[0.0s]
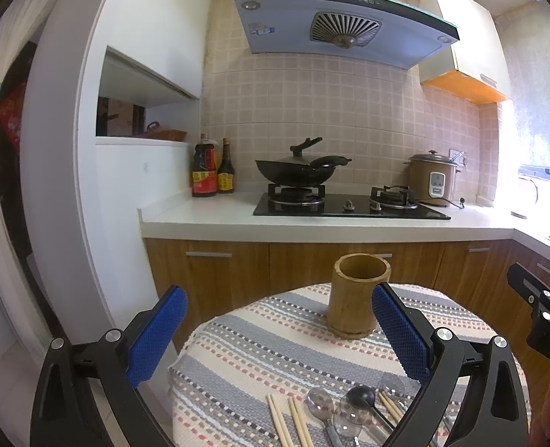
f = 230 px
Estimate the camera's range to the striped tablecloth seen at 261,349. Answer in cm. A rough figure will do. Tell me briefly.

Around 34 centimeters.

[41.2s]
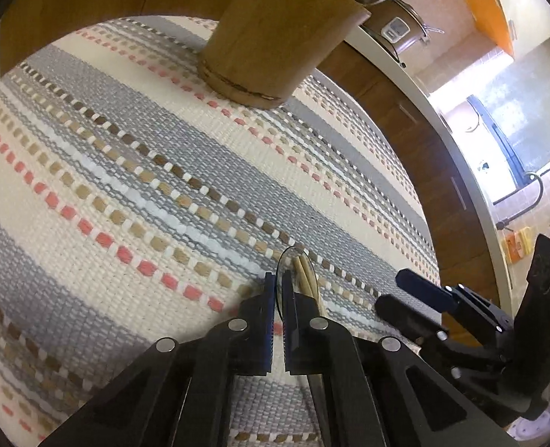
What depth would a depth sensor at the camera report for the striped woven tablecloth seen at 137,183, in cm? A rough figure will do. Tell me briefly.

11 centimeters, roughly.

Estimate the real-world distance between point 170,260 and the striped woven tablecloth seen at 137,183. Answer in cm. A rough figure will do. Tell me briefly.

Estimated: 5 centimeters.

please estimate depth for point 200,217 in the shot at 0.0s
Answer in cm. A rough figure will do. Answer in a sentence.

I'd say 69 centimeters.

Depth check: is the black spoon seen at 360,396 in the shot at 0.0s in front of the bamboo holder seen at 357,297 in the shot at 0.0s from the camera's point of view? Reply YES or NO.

YES

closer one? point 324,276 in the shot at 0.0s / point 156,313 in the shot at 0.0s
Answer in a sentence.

Point 156,313 in the shot at 0.0s is in front.

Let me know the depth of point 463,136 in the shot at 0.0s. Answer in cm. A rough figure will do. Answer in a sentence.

It's 104 centimeters away.

